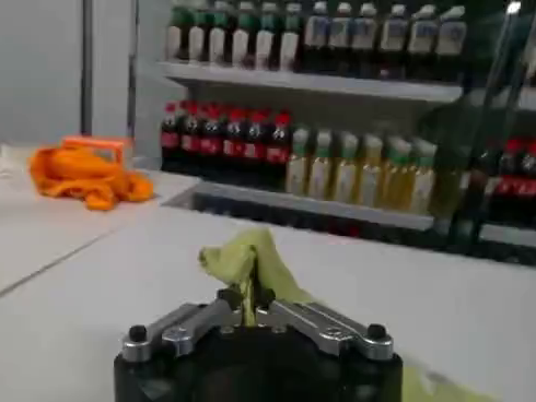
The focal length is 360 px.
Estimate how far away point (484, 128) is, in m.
0.878
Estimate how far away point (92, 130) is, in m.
1.942
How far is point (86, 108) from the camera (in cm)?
190.4
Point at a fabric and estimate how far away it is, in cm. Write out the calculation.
Position in the image: (71, 174)
Edges: (31, 161), (151, 197)
Span in the image = √((151 - 31)² + (197 - 161)²) = 125 px
Real span ≈ 23.6 cm
Distance from the camera = focal length · real span / span in the image = 360 · 23.6 / 125 = 68.0 cm
